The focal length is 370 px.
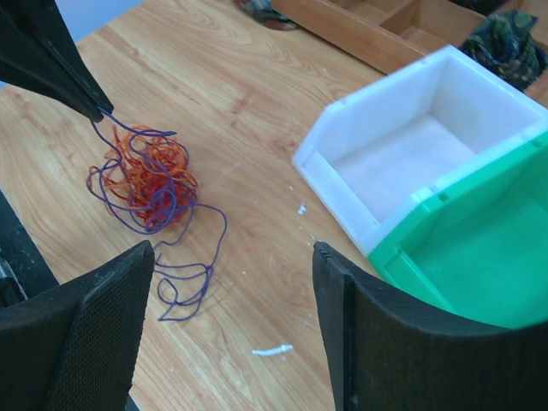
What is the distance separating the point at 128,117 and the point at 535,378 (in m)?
0.49

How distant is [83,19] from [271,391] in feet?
2.04

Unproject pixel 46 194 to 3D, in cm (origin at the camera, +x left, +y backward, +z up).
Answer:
(26.7, -41.2, 1.2)

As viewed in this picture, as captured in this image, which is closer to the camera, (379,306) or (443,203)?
(379,306)

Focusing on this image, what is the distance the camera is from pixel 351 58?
1.574 ft

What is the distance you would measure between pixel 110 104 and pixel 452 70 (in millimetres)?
308

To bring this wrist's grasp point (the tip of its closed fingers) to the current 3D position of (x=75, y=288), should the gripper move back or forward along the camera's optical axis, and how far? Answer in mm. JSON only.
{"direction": "back", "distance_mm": 57}

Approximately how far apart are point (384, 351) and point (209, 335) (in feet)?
0.88

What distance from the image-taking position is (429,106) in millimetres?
407

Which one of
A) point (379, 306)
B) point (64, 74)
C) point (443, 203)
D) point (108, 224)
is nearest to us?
point (379, 306)

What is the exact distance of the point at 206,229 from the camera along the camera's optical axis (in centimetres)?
37.0

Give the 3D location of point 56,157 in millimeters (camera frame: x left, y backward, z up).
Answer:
(274, -442, 61)

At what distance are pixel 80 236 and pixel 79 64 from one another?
235 mm

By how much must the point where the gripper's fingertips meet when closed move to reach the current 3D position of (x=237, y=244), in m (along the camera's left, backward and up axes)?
(0.020, -0.210, -0.019)

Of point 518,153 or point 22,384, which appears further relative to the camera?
point 518,153

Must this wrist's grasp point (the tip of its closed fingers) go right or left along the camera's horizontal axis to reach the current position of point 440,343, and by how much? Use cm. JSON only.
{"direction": "right", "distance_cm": 4.0}

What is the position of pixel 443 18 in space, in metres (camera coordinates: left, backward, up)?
(-0.201, -0.447, 0.222)

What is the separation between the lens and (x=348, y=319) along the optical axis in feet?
0.32

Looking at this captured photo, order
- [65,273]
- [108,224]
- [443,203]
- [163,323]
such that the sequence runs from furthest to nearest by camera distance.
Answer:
[108,224] > [65,273] > [163,323] > [443,203]

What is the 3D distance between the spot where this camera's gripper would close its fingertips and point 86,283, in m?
0.06

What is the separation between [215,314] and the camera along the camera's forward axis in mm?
325

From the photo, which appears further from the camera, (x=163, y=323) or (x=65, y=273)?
(x=65, y=273)

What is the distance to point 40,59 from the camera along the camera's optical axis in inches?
6.93

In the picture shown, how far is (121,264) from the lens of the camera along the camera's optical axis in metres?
0.11

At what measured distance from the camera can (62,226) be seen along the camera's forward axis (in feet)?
1.27

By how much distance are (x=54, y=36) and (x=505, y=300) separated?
36.5 cm

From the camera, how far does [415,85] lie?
0.36 m
